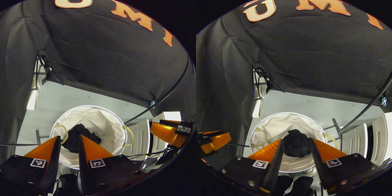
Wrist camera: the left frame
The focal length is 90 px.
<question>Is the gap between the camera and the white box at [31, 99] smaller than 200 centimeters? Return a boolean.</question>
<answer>True</answer>
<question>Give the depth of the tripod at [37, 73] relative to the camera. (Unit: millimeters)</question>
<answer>Approx. 704 millimeters.</answer>
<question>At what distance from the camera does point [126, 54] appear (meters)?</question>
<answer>Approx. 0.640 meters.</answer>
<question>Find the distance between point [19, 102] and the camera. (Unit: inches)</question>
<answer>Approx. 21.4 inches.</answer>
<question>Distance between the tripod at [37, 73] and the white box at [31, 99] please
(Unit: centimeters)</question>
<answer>Approx. 32.0 centimeters.</answer>
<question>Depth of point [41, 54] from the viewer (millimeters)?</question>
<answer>Approx. 614 millimeters.</answer>
